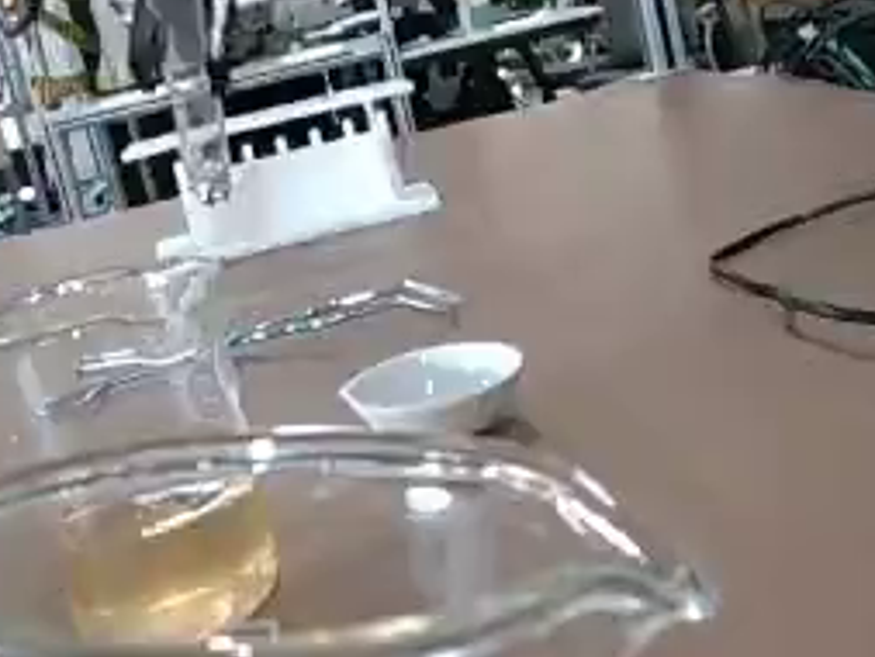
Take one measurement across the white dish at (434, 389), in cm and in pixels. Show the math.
True span ≈ 6.5 cm
Edges: (344, 387), (513, 387)
Span in pixels = 513 - 344 = 169 px
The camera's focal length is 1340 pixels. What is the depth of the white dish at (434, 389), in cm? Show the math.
Distance = focal length × true span / span in pixels = 1340 × 6.5 / 169 = 51.5 cm
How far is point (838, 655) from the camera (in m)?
0.299
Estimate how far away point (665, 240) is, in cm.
73.4
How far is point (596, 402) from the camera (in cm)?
50.1
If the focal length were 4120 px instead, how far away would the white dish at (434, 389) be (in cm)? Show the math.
Distance = focal length × true span / span in pixels = 4120 × 6.5 / 169 = 158.5 cm
